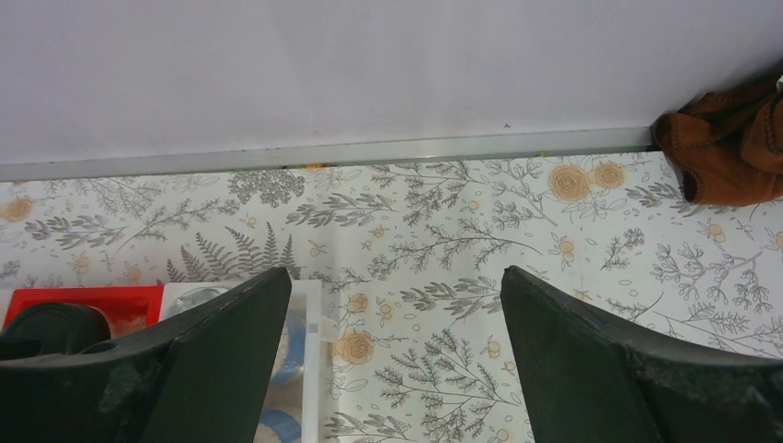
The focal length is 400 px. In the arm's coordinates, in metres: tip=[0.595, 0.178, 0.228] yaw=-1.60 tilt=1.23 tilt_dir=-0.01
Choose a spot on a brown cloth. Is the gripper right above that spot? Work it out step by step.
Brown cloth: pixel (718, 137)
Where the gripper would land: (411, 332)
Offset right in the image ≈ 0.291 m
Offset up in the image ≈ 0.171 m
Image right, in the arm's axes = (cos(yaw), sin(yaw)) = (cos(-1.60), sin(-1.60)) = (-0.029, -1.000)
Image up, in the arm's axes = (-sin(yaw), cos(yaw)) = (1.000, -0.029)
Move = offset right × image right + offset up × image up = 0.291 × (-0.029, -1.000) + 0.171 × (1.000, -0.029) = (0.163, -0.296) m
Goal = tip + move = (0.595, 0.178) + (0.163, -0.296) = (0.758, -0.118) m
Distance to move = √(0.163² + (-0.296)²) = 0.338 m
Lined up (within 0.02 m)? 0.338 ≥ 0.02, so no
